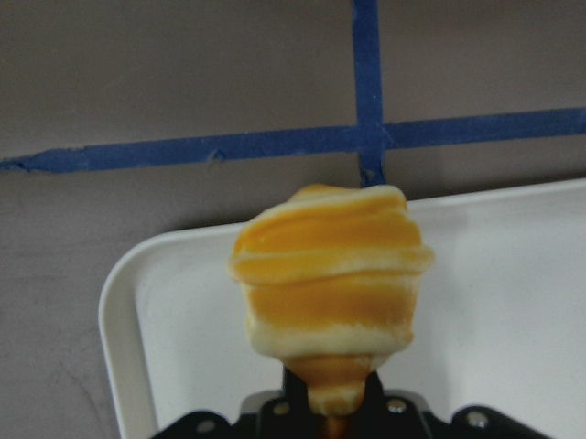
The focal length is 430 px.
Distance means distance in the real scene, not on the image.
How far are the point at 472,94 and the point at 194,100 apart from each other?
105 mm

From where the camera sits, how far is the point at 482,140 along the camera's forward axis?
161 mm

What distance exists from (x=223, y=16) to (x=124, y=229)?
0.296 feet

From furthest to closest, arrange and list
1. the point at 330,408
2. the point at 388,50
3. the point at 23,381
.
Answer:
the point at 23,381, the point at 388,50, the point at 330,408

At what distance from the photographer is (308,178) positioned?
165 millimetres

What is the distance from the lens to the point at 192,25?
15.9cm

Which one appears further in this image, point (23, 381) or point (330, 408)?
point (23, 381)

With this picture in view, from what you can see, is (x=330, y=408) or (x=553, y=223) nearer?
(x=330, y=408)

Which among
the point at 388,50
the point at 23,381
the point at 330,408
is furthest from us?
the point at 23,381

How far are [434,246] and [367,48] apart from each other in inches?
3.10

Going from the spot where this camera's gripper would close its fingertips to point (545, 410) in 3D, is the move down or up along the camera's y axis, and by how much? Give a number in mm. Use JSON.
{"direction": "down", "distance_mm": 19}

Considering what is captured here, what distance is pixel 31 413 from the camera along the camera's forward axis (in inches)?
7.12

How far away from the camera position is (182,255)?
0.166 m

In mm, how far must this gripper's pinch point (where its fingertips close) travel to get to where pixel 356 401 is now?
43

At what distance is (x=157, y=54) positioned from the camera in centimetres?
16.1

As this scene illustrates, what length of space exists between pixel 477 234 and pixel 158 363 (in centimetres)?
13.6

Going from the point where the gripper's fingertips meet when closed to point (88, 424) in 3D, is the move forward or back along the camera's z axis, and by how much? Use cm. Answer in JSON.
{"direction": "forward", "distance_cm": 2.0}

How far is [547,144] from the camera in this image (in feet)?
0.525

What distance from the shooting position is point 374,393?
0.122 metres

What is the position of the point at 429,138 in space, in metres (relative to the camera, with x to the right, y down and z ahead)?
(0.051, -0.031, 0.161)

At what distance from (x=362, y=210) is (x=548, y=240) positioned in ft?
0.271

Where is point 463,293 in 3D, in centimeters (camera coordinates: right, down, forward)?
(6.6, 2.8, 16.5)

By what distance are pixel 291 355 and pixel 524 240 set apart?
103 millimetres

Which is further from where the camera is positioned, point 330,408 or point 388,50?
point 388,50

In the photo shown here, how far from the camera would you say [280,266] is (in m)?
0.124

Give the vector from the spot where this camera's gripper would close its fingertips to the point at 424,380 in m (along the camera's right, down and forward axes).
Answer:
(0.040, 0.006, 0.010)

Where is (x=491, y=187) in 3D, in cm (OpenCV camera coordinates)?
(7.5, -1.3, 16.2)
